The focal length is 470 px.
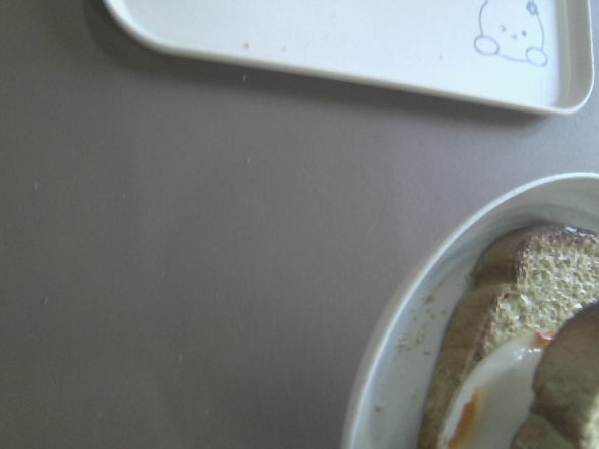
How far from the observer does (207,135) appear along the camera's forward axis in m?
0.233

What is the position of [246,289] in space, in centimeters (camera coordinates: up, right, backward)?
(-3.2, -2.6, -23.2)

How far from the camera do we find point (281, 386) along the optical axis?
233 millimetres

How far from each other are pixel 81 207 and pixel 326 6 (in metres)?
0.168

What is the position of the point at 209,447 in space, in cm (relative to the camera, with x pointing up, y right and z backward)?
(-10.5, -4.2, -21.9)

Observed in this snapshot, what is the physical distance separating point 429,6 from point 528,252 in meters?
0.179

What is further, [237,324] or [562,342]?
[237,324]

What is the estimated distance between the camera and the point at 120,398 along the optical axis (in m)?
0.208

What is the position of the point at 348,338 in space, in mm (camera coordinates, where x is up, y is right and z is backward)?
(-60, 26, -247)

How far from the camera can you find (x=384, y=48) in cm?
27.2

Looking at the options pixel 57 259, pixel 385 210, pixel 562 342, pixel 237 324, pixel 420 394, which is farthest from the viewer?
pixel 385 210

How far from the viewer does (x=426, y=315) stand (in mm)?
176

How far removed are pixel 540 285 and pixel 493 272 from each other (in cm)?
1.9

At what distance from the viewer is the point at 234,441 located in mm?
223

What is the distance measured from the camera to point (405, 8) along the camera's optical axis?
0.279m

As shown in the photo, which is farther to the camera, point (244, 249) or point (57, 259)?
point (244, 249)

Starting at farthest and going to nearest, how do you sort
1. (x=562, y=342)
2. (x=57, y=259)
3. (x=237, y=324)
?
(x=237, y=324) → (x=57, y=259) → (x=562, y=342)

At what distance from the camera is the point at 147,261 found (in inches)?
8.58

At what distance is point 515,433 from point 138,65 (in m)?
0.221

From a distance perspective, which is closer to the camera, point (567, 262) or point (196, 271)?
point (567, 262)

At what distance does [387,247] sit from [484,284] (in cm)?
8.4

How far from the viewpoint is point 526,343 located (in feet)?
0.560

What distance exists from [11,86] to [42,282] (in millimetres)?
87
